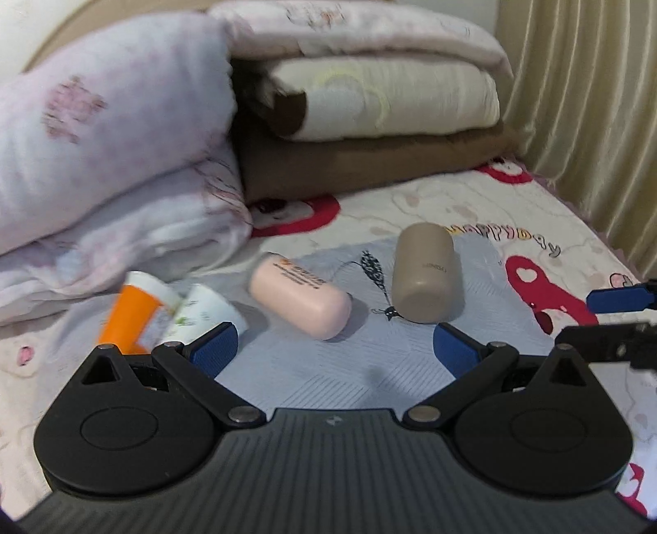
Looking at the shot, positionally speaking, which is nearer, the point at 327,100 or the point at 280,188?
the point at 327,100

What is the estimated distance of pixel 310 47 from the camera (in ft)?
1.271

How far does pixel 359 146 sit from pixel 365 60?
0.153 m

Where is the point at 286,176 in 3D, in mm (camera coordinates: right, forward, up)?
(-73, 482, 121)

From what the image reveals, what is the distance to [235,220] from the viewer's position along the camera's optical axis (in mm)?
396

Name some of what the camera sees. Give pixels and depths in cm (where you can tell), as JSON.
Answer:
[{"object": "pale blue cloth", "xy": [329, 370], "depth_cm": 29.4}, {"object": "orange cup", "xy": [132, 312], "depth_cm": 25.7}, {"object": "pink cup", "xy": [302, 302], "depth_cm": 29.7}, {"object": "white leaf-print cup", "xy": [201, 312], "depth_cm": 27.3}, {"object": "curtain", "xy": [583, 103]}, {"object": "taupe cup", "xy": [425, 273], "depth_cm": 30.1}]

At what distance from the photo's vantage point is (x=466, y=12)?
0.785 m

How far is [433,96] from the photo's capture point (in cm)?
47.2

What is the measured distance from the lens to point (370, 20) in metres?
0.392

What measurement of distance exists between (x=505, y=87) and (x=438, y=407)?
1247 millimetres

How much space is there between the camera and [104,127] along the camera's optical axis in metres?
0.230

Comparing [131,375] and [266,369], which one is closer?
[131,375]

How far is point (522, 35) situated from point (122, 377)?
1.258 m

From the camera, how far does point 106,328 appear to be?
0.243m

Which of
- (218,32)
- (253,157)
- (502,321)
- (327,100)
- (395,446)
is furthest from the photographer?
(253,157)

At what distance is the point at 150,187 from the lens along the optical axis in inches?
13.01

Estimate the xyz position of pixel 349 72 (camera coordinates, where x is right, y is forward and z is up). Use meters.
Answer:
(0.028, 0.413, 0.275)

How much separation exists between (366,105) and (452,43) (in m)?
0.233
